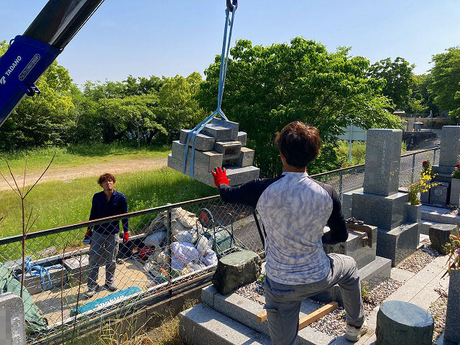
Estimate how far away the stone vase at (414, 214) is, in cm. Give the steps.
Opposite edges: (408, 202), (409, 222)
Physical span ~ 34.4 cm
Span in the image = sqrt((409 - 408)**2 + (222 - 202)**2) = 20 px
Focal length ~ 350 px
Depth = focal length * physical span / span in the image = 350 * 34.4 / 20 = 602.0 cm
